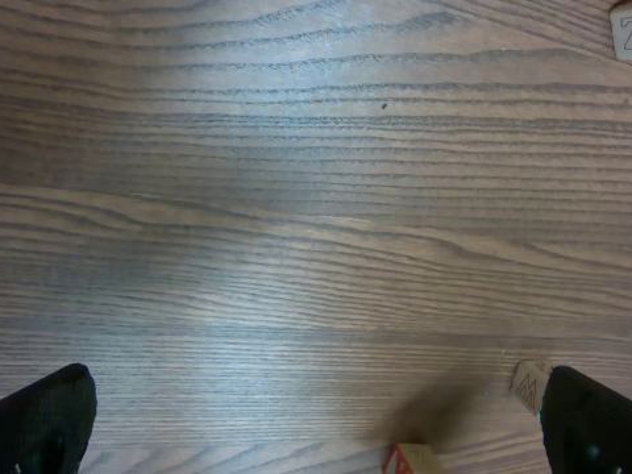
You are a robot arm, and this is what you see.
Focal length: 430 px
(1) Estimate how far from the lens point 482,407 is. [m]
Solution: About 0.33 m
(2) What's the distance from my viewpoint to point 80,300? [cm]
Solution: About 22 cm
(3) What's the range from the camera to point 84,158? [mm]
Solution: About 202 mm
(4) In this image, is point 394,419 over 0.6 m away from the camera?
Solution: No
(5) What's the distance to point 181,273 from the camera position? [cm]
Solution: About 23 cm
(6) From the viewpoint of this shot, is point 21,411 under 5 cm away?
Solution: No
